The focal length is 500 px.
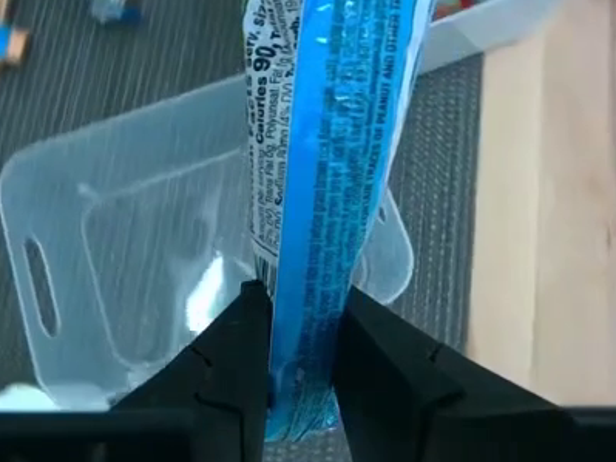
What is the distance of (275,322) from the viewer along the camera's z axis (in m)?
0.09

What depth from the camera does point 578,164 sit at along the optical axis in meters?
0.35

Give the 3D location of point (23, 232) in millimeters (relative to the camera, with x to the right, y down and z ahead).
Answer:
(-156, 1, 262)

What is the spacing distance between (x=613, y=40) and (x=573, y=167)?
3.94 inches

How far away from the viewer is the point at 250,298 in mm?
94

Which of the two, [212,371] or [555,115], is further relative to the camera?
[555,115]

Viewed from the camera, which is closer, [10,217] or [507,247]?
[10,217]

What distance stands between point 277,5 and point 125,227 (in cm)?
28.3

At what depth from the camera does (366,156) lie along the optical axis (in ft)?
0.26

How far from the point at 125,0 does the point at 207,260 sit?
19.8 cm

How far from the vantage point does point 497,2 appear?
280mm

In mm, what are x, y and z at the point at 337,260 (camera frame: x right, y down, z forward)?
(5, 5, 86)

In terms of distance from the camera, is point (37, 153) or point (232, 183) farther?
point (232, 183)

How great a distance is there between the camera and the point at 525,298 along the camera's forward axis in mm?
332

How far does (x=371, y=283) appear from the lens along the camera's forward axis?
27.5 centimetres

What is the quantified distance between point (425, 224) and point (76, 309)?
0.774ft

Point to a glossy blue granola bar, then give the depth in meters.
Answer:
(329, 118), 0.076 meters

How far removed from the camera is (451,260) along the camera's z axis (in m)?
0.34
